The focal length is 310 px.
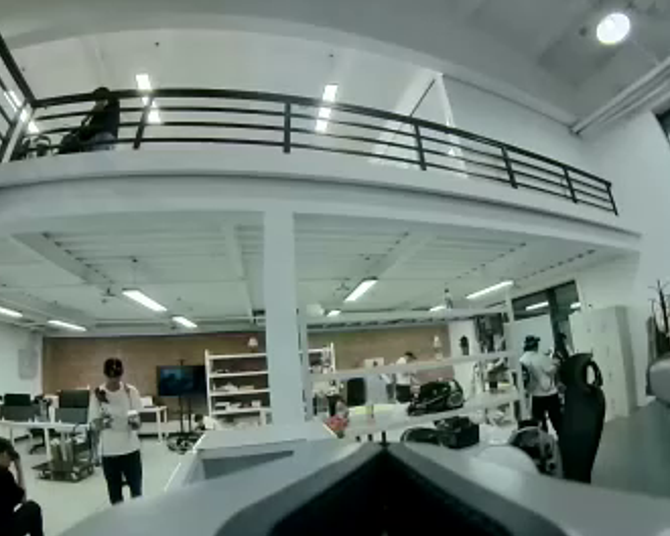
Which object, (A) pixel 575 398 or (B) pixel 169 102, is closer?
(A) pixel 575 398

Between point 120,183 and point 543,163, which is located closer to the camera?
point 120,183

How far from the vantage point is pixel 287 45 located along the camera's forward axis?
14.555 feet

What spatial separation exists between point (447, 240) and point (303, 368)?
7.828 feet

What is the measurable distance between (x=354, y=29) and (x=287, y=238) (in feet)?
9.126

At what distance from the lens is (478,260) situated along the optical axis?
4300 mm

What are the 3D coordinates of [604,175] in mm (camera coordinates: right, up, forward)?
(4588, 1764, 4080)

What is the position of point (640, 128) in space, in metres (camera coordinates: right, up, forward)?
(4.823, 2.471, 3.373)

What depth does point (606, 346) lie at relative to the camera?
357.2 centimetres

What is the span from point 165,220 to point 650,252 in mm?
6111

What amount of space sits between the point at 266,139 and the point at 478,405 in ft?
9.658

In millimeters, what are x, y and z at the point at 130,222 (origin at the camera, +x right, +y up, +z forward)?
(-1501, 354, 2115)

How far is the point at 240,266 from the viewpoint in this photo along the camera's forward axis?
136.42 inches

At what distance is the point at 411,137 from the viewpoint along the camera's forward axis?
2.991 m

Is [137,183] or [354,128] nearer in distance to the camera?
[137,183]

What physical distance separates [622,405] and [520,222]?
3.525 meters

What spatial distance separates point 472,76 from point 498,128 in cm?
82.5

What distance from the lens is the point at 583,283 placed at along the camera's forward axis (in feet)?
14.551

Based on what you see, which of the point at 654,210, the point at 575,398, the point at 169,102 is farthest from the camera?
the point at 654,210

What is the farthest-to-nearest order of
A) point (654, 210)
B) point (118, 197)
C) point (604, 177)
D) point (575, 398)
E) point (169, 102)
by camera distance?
point (604, 177), point (654, 210), point (169, 102), point (118, 197), point (575, 398)

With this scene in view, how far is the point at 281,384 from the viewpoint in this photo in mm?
1849

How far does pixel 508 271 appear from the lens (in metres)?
4.947

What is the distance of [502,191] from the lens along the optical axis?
8.833ft
